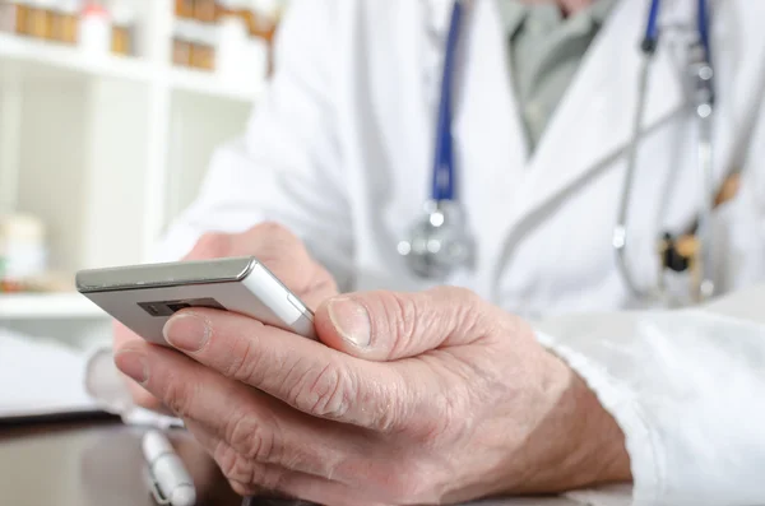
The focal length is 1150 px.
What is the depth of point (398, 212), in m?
0.929
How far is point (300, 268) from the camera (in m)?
0.529
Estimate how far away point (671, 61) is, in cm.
82.8
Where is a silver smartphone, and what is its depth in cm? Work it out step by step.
Position in the image: (193, 289)
Opposite edges: (78, 287), (310, 310)
Size in the image = sqrt((310 - 78)**2 + (310 - 287)**2) = 233 px
Actual size ~ 8.3 cm
Distance = focal length * actual size / size in the image = 1150 * 8.3 / 233 = 41.0 cm
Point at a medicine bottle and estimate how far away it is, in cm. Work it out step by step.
Position in the image: (204, 47)
Opposite edges: (203, 69), (205, 26)
Size in the image = sqrt((205 - 203)**2 + (69 - 26)**2) = 43 px
Actual size ~ 6.3 cm
Distance = focal length * actual size / size in the image = 1150 * 6.3 / 43 = 168.5 cm
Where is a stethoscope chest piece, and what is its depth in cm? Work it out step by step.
Position in the image: (439, 241)
Opposite edges: (423, 277), (454, 202)
Size in the image = sqrt((454 - 423)**2 + (277 - 202)**2) = 81 px
Actual size ~ 6.1 cm
Distance = focal length * actual size / size in the image = 1150 * 6.1 / 81 = 86.6 cm
